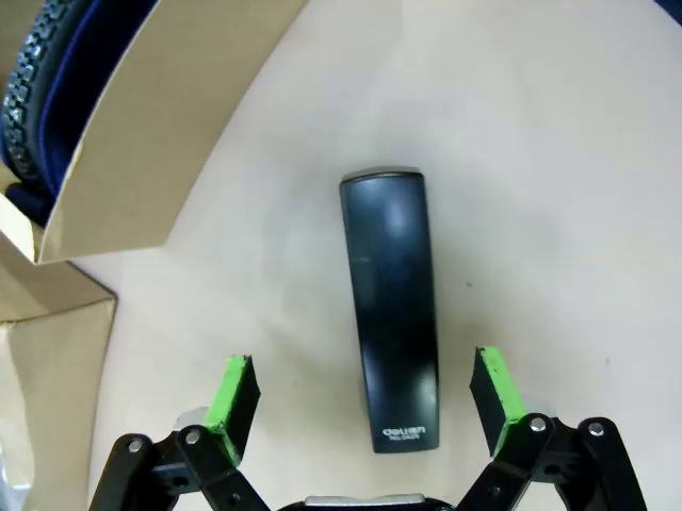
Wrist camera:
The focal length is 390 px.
What's the camera depth reading for the surface at column 32, row 144? Tell me briefly. -> Roughly 103 mm.
Which has the lower depth value, the surface at column 199, row 154 or the surface at column 6, row 212? Tell me briefly. -> Closer: the surface at column 6, row 212
i need the depth for the surface at column 432, row 445
Tell me briefly. -> Close to 142 mm.
Which of these two is further from the camera: the surface at column 71, row 241, the surface at column 513, row 212? Answer in a sentence. -> The surface at column 513, row 212 lies farther out.
What distance separates the surface at column 362, row 100 from the camera? Tell me briefly. -> 167 mm.
Calculate the distance from the surface at column 362, row 100 to the surface at column 432, row 445. Answer in a sentence. -> They're about 152 mm apart.
The surface at column 71, row 241 from the surface at column 199, row 154, distance? Answer in a sentence. -> They're about 74 mm apart.
